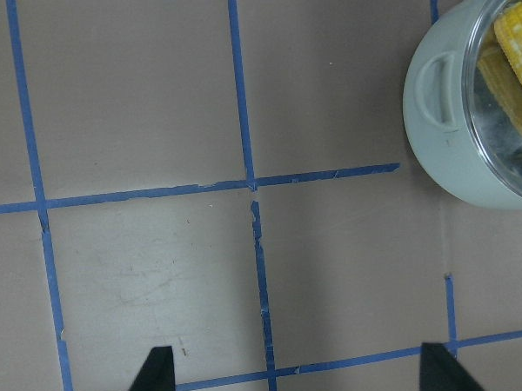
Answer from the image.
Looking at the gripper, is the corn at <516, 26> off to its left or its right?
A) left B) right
B
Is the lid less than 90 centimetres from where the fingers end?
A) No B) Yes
B
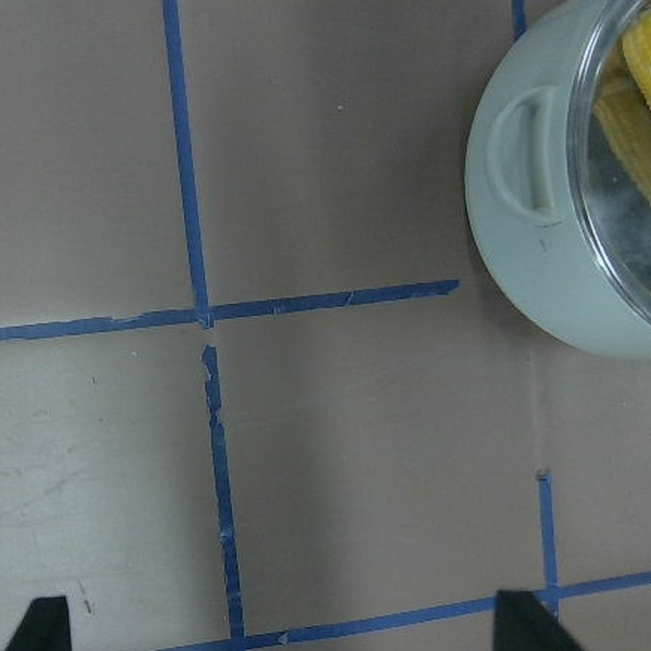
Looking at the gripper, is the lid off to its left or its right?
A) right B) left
A
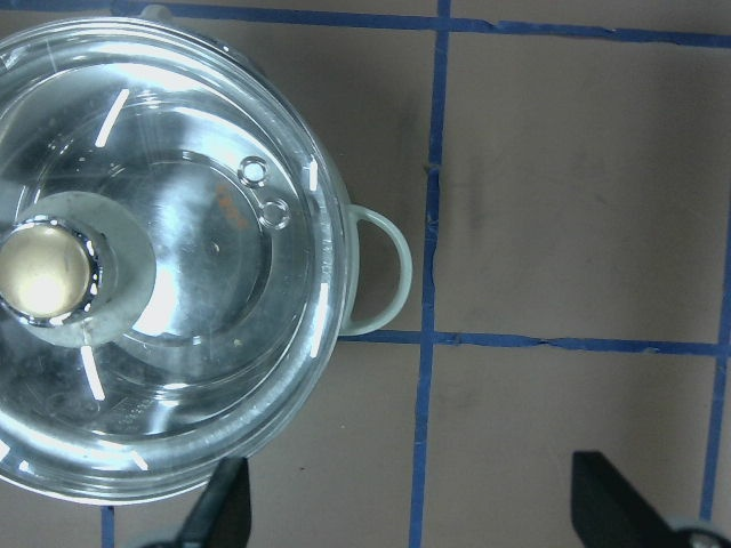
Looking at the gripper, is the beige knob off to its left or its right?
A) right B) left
B
